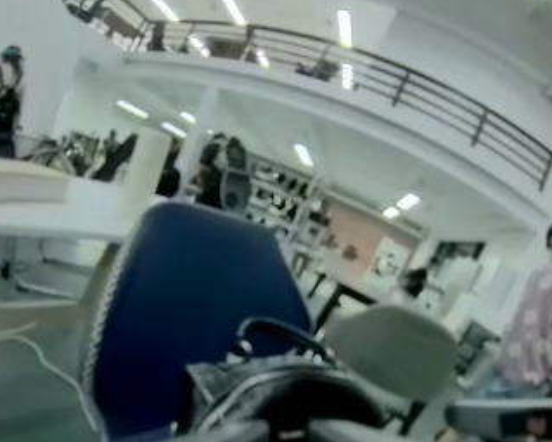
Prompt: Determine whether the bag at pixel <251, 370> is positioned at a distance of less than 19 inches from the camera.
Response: yes

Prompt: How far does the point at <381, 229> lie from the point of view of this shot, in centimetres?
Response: 520.8 centimetres

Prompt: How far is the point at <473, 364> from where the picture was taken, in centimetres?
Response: 262.2 centimetres

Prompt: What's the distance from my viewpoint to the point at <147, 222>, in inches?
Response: 12.9 inches

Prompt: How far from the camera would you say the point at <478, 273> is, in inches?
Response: 136.1 inches

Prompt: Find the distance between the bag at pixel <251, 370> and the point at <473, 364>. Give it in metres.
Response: 4.019 metres

